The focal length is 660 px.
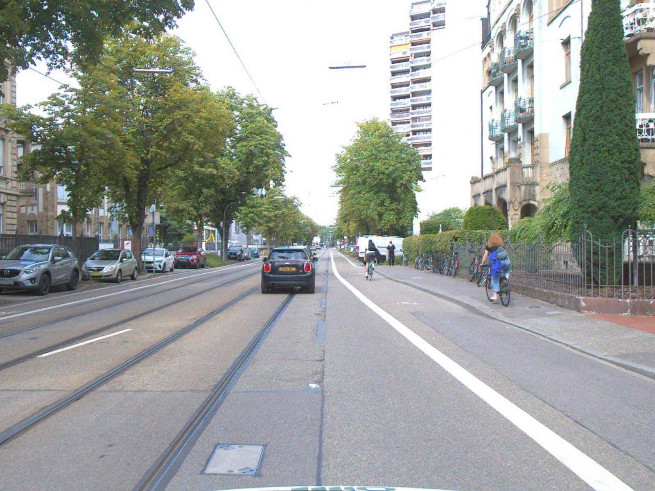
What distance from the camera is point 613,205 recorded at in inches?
591

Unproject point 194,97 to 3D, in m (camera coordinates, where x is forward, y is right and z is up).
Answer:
(33.38, -6.78, 7.15)

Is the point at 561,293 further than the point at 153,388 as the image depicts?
Yes

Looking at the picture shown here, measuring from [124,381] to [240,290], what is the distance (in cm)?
1488

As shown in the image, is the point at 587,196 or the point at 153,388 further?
the point at 587,196

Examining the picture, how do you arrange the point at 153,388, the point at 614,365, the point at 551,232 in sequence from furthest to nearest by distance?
the point at 551,232, the point at 614,365, the point at 153,388

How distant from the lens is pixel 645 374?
8299 mm

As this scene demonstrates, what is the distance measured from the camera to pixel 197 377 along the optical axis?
7.55m

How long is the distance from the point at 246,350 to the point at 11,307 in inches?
449

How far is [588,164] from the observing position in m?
15.3

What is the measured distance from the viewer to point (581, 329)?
1193cm

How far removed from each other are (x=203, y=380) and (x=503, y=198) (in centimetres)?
3157

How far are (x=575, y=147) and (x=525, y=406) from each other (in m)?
11.0

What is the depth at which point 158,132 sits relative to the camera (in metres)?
33.5

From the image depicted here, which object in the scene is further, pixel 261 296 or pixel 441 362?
pixel 261 296

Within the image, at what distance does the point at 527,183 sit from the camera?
34.7 m

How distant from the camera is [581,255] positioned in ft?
51.8

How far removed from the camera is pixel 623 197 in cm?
1512

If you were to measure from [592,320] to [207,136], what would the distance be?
82.1 ft

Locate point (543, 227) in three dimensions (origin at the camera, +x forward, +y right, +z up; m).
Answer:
(18.93, 6.13, 0.48)

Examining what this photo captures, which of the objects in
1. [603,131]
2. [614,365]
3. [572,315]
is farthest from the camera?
[603,131]

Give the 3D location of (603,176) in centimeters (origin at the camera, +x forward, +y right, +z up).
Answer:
(1509, 622, 149)

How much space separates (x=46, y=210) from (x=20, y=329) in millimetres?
44563
